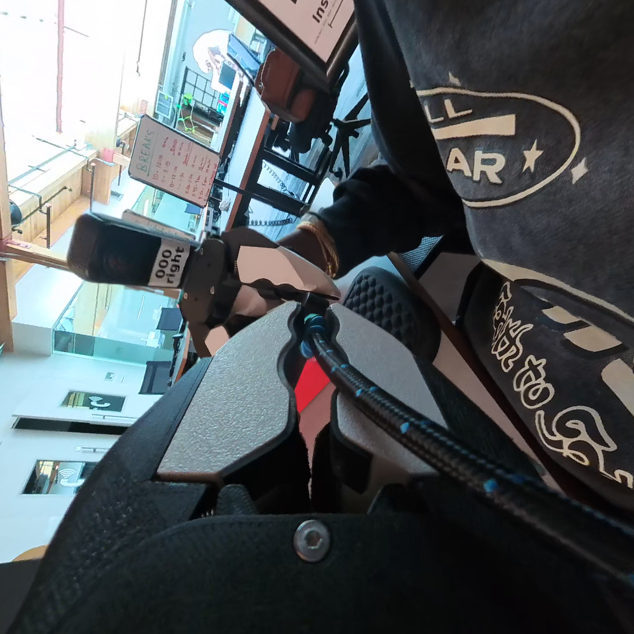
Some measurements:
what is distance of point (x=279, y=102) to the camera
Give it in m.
1.80 metres.

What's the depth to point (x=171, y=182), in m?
1.39 metres.

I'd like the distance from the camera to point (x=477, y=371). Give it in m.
0.25 metres.

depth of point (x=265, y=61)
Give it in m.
1.67 metres.

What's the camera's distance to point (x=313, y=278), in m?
0.19 metres.

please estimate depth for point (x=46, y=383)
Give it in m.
4.70 metres.

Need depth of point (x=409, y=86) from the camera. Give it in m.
0.24 metres.

